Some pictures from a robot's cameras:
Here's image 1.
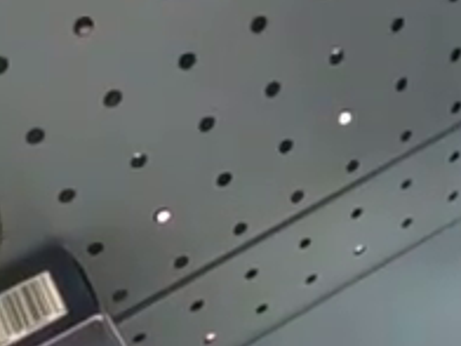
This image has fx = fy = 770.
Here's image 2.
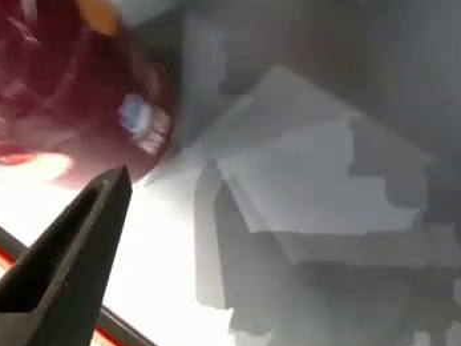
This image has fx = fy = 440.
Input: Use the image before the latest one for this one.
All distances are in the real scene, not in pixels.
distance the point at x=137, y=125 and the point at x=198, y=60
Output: Roughly 1.0 in
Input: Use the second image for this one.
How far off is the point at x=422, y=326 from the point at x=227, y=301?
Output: Roughly 3.2 in
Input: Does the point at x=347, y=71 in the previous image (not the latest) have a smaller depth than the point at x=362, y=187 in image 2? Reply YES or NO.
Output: NO
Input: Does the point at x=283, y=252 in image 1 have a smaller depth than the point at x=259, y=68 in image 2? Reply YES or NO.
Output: NO
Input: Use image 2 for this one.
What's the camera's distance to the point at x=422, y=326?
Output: Roughly 6.7 in
